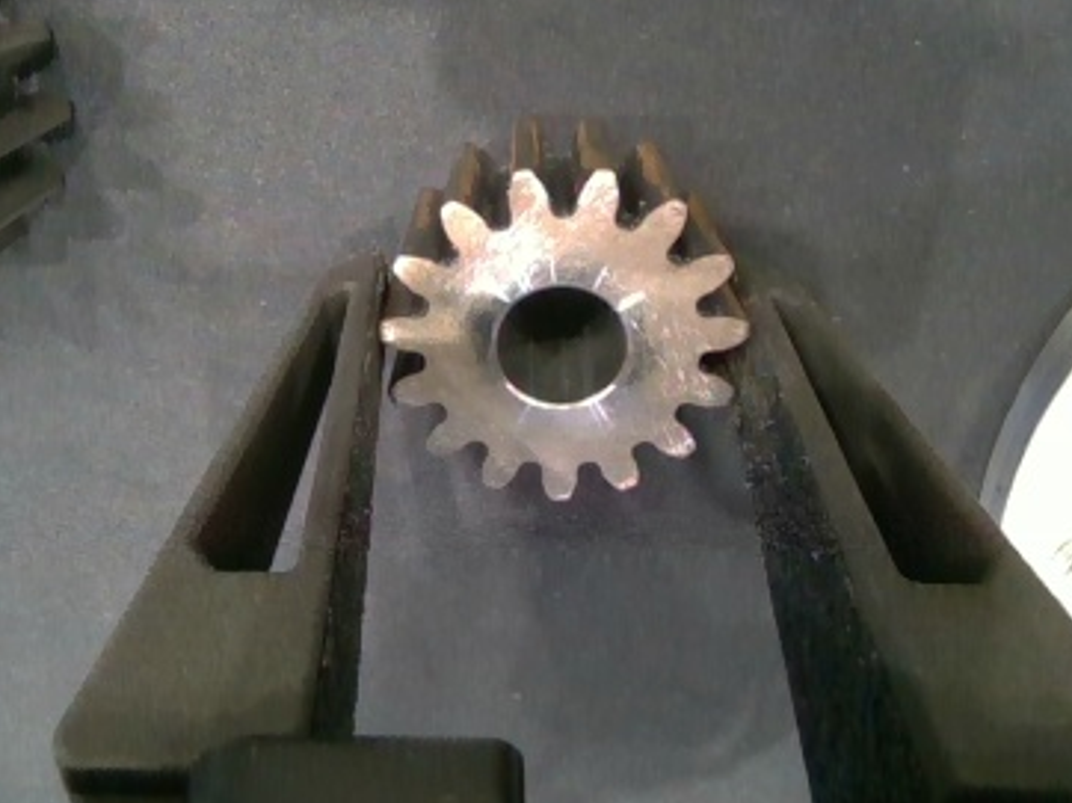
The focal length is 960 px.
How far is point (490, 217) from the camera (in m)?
0.12
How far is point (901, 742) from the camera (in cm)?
6.8
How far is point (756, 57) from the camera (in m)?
0.12
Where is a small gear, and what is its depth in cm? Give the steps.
Location: (561, 336)
Edge pixels: (432, 405), (698, 216)
Apparent size = sqrt((698 - 432)^2 + (405 - 216)^2) = 326 px
True size ≈ 3.9 cm
Depth = focal length * true size / apparent size = 960 * 3.9 / 326 = 11.5 cm
